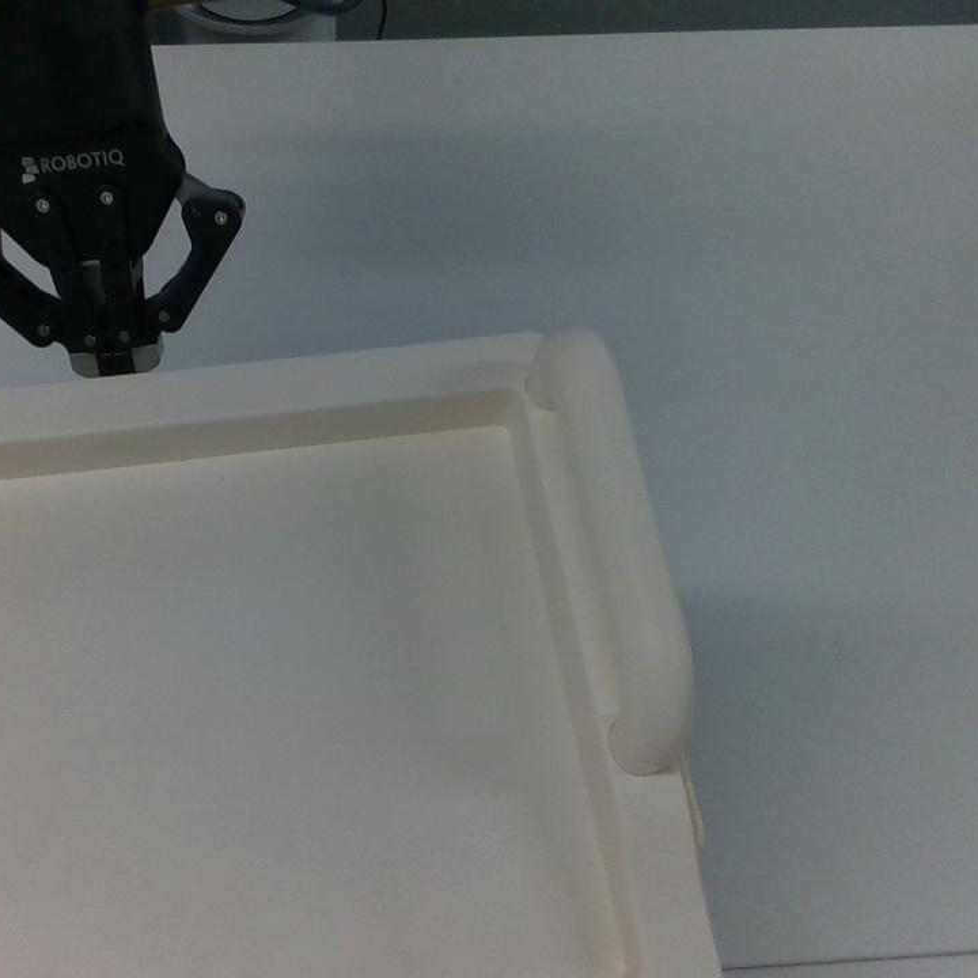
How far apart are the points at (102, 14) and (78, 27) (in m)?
0.011
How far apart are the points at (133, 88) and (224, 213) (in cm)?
5.7
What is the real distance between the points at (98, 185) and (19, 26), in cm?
6.6
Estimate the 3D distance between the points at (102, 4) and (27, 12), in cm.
2.7
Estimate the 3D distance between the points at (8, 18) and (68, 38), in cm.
2.1
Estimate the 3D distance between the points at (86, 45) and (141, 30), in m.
0.030
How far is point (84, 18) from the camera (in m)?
0.429
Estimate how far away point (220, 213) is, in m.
0.476
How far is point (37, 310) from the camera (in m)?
0.495
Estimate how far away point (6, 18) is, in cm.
42.3
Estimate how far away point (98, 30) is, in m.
0.434
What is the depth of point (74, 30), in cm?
42.8
